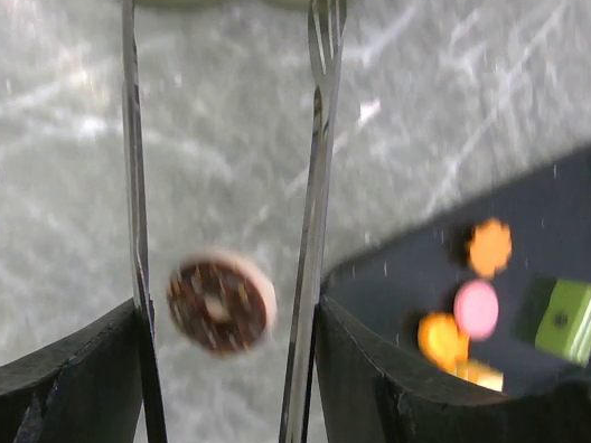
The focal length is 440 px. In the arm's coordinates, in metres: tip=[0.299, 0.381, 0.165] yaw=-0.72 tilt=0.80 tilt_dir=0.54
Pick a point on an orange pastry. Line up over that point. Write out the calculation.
Orange pastry: at (489, 246)
Spot straight below the gripper: (176, 251)
Gap right in the image ≈ 0.248 m
Gap up in the image ≈ -0.005 m
Image right, in the arm's axes = (cos(yaw), sin(yaw)) = (cos(-0.72), sin(-0.72)) = (0.752, -0.659)
Image up, in the arm's axes = (-sin(yaw), cos(yaw)) = (0.659, 0.752)
Move = gap right · image right + gap up · image up = 0.248 · (0.752, -0.659) + (-0.005) · (0.659, 0.752) = (0.183, -0.167) m
Target = tip + move = (0.299, 0.381) + (0.183, -0.167) = (0.482, 0.214) m
Distance to move = √(0.183² + (-0.167)²) = 0.248 m
Lined up before moving (within 0.02 m)? 0.248 ≥ 0.02, so no
